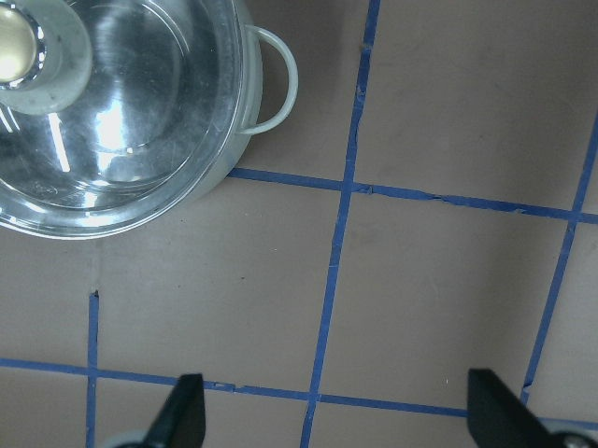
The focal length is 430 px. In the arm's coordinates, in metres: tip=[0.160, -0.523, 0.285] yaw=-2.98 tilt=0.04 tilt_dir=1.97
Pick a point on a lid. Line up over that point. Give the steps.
Lid: pixel (121, 91)
Spot straight below the gripper: (310, 236)
Gap right in the picture ≈ -0.155 m
Gap up in the picture ≈ 0.140 m
Picture right, in the arm's axes = (cos(yaw), sin(yaw)) = (cos(-2.98), sin(-2.98)) = (-0.987, -0.161)
Picture up, in the arm's axes = (-sin(yaw), cos(yaw)) = (0.161, -0.987)
Move = gap right · picture right + gap up · picture up = -0.155 · (-0.987, -0.161) + 0.140 · (0.161, -0.987) = (0.176, -0.113) m
Target = tip + move = (0.160, -0.523) + (0.176, -0.113) = (0.336, -0.636) m
Length of the move = √(0.176² + (-0.113)²) = 0.209 m
Lined up already (within 0.02 m)? 0.209 ≥ 0.02, so no
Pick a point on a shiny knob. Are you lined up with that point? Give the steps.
Shiny knob: pixel (17, 36)
Spot straight below the gripper: (310, 236)
Gap right in the picture ≈ -0.153 m
Gap up in the picture ≈ 0.147 m
Picture right, in the arm's axes = (cos(yaw), sin(yaw)) = (cos(-2.98), sin(-2.98)) = (-0.987, -0.161)
Picture up, in the arm's axes = (-sin(yaw), cos(yaw)) = (0.161, -0.987)
Move = gap right · picture right + gap up · picture up = -0.153 · (-0.987, -0.161) + 0.147 · (0.161, -0.987) = (0.175, -0.120) m
Target = tip + move = (0.160, -0.523) + (0.175, -0.120) = (0.335, -0.643) m
Length of the move = √(0.175² + (-0.120)²) = 0.212 m
Lined up (within 0.02 m)? 0.212 ≥ 0.02, so no
